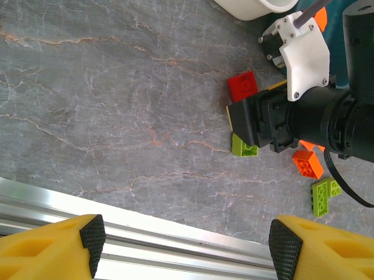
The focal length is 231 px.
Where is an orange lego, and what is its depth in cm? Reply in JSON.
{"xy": [308, 164], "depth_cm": 38.3}
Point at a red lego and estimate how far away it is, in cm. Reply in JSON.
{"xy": [242, 86], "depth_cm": 31.0}
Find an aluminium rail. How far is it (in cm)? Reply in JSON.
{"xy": [147, 224], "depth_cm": 28.3}
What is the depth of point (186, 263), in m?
0.317
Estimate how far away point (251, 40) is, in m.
0.338
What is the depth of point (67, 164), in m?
0.235
